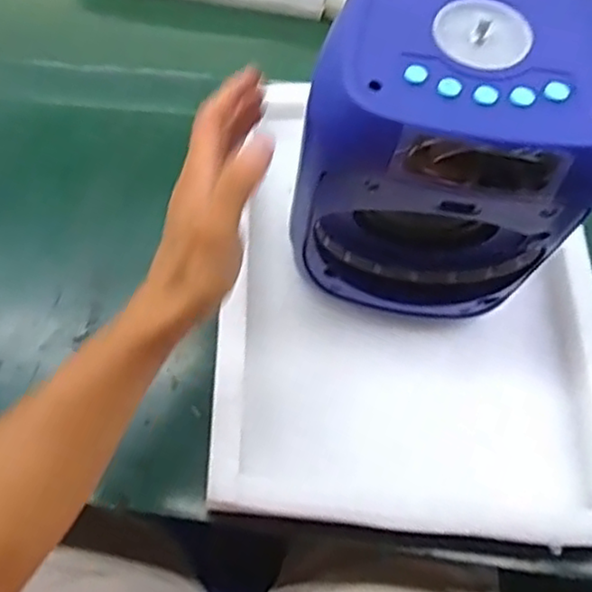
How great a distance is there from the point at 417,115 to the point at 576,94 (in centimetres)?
8.4

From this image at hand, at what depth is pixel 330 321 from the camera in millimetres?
573

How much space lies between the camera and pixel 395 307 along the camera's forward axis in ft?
1.74

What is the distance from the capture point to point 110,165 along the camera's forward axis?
22.92 inches

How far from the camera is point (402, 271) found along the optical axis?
530 mm

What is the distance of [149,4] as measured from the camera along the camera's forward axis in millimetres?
722

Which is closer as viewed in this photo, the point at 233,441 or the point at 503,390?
the point at 233,441

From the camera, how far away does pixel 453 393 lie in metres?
0.57

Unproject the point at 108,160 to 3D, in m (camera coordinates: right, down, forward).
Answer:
(-0.173, -0.125, 0.584)

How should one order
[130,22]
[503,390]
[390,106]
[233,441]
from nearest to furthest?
[390,106], [233,441], [503,390], [130,22]

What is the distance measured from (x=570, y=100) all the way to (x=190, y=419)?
1.191ft

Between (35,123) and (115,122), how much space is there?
8.3 centimetres

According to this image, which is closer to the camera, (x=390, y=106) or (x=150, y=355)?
(x=390, y=106)

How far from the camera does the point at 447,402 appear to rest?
0.57m

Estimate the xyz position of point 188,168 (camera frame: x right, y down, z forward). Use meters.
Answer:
(-0.064, -0.075, 0.379)

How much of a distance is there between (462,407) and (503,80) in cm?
28.9

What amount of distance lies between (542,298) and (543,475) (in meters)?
0.13

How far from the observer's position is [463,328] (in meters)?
0.57

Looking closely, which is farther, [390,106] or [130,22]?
[130,22]

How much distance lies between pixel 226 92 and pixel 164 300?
5.14 inches

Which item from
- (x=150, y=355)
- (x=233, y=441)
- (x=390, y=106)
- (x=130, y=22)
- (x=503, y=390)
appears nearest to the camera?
(x=390, y=106)

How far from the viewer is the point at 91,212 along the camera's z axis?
0.58 meters

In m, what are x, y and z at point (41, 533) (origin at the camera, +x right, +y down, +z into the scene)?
(-0.144, 0.130, 0.388)
